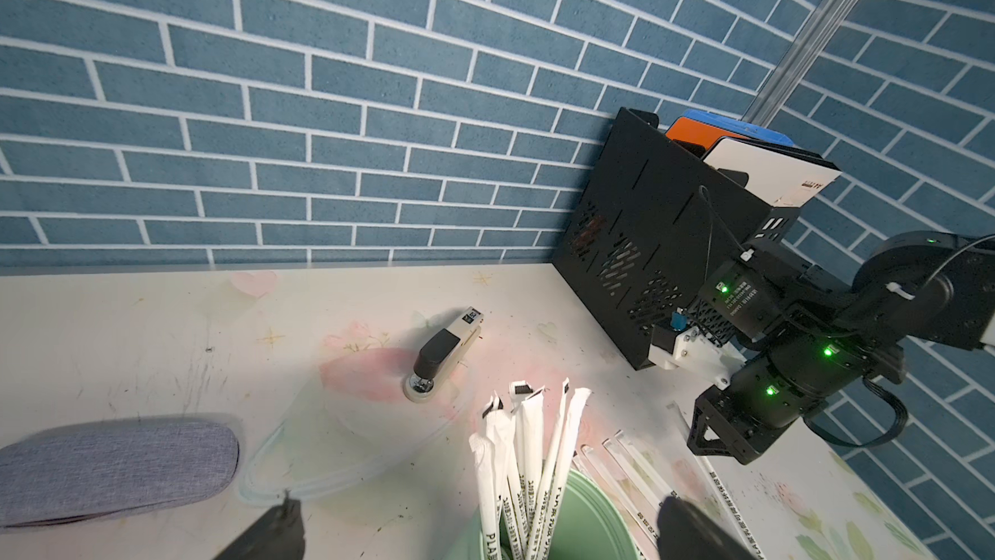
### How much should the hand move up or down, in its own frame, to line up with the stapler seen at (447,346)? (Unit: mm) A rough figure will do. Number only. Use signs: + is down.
158

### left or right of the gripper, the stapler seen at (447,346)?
left

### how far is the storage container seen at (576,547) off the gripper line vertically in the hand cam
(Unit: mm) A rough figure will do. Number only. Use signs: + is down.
164

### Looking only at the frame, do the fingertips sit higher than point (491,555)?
Yes

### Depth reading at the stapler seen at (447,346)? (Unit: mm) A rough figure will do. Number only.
431

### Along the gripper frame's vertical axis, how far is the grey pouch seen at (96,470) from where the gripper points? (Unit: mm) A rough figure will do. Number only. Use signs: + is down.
153

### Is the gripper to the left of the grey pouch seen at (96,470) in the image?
No

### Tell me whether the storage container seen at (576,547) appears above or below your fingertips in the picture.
Below

